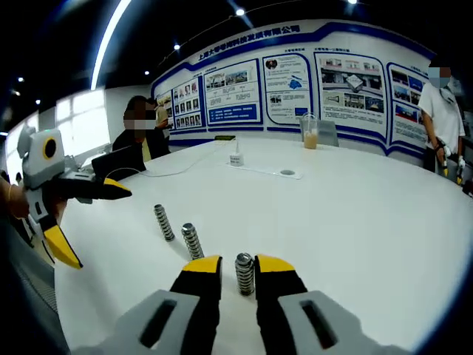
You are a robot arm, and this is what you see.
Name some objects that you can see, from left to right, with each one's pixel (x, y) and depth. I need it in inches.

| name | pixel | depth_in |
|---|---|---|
| black laptop | [117, 165] | 18.7 |
| small white bottle | [236, 159] | 19.3 |
| plastic cup | [309, 123] | 26.4 |
| gray chair | [327, 132] | 55.6 |

